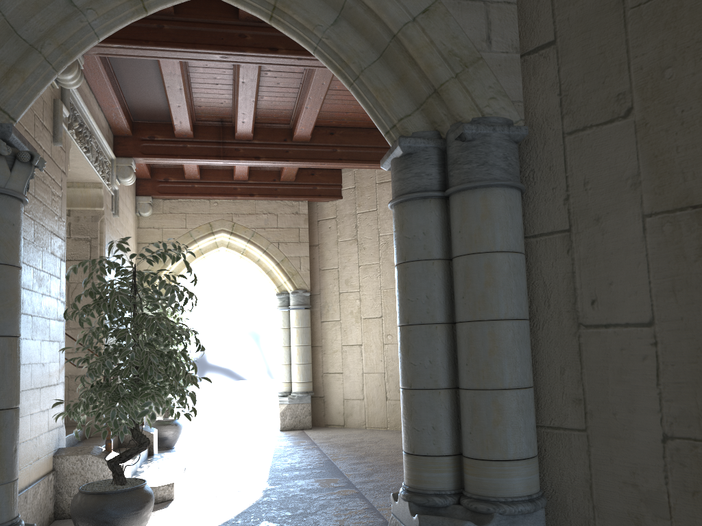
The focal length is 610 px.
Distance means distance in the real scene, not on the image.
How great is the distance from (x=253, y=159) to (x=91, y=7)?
4.17 meters

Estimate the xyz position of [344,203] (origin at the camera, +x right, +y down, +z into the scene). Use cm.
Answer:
(-8, -114, 788)

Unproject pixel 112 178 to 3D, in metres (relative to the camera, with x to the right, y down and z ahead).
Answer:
(-2.26, -1.07, 5.75)

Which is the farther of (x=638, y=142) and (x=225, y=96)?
(x=225, y=96)

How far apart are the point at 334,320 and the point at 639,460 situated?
19.9ft

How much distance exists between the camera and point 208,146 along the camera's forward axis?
614cm

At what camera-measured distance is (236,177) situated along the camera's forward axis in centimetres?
753

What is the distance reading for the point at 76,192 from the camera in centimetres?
539

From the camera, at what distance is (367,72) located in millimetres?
2237

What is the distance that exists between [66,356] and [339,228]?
3.76 metres

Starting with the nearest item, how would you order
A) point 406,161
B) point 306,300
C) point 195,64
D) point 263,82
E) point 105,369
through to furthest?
1. point 406,161
2. point 105,369
3. point 195,64
4. point 263,82
5. point 306,300

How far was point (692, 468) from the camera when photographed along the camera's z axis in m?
1.77

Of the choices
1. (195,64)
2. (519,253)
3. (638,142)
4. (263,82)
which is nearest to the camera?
(638,142)

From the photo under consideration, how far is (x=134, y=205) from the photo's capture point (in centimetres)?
729

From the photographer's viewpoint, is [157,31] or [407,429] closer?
[407,429]

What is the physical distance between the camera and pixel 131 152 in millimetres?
5981

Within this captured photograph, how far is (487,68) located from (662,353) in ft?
3.71

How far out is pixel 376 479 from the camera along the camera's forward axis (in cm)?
454

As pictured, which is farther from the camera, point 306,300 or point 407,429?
point 306,300

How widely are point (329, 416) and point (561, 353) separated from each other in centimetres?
596

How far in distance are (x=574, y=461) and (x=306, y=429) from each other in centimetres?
583

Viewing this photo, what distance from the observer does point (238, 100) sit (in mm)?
5236

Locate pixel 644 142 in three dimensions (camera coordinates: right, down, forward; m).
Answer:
(0.92, -0.47, 1.91)
